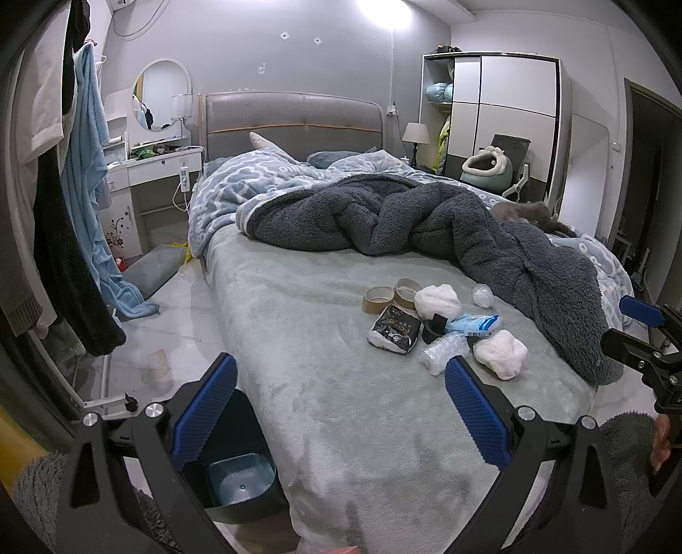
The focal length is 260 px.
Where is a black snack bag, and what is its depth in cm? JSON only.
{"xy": [393, 330], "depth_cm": 31.6}
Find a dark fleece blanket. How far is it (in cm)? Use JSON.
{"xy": [405, 217], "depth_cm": 52.0}
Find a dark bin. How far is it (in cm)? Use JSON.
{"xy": [241, 477], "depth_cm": 46.6}
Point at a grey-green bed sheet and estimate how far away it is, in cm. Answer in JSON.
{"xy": [324, 384], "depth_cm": 27.2}
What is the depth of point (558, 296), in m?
0.297
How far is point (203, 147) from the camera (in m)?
1.336
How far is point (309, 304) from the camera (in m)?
0.394
